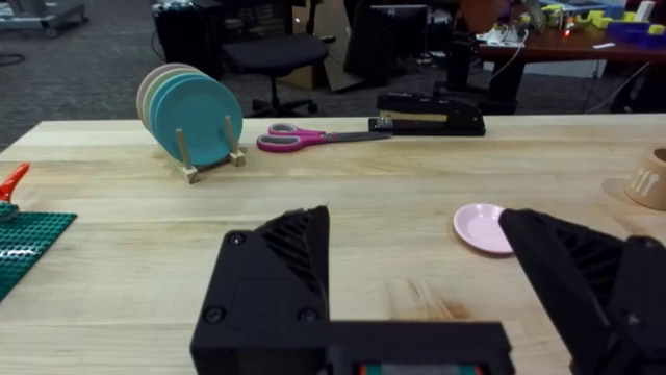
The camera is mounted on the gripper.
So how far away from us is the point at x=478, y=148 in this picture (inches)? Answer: 22.5 inches
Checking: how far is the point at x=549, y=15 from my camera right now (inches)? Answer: 59.7 inches
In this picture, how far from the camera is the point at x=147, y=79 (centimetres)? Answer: 51.4 centimetres
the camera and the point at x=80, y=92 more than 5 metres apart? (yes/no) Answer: No
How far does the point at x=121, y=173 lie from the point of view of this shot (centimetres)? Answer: 52.6 centimetres
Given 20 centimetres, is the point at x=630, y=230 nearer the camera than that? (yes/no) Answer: No
